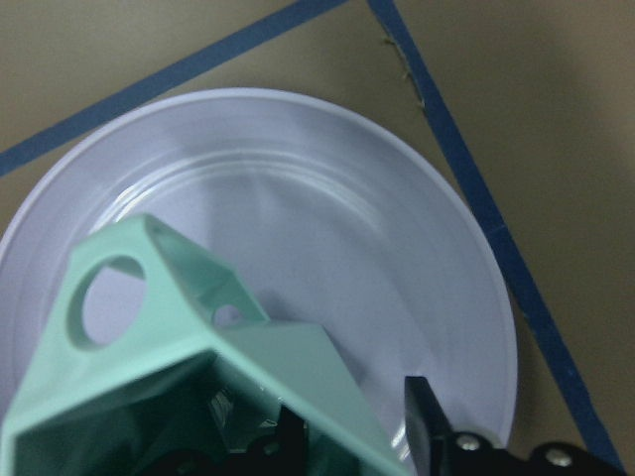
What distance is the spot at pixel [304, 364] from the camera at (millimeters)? 132 mm
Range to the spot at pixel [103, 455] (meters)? 0.126 m
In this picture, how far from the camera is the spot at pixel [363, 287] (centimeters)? 18.5 cm
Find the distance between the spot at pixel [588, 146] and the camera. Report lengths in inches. 7.3 in
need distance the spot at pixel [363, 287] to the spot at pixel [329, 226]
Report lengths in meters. 0.028 m
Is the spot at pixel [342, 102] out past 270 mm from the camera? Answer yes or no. no
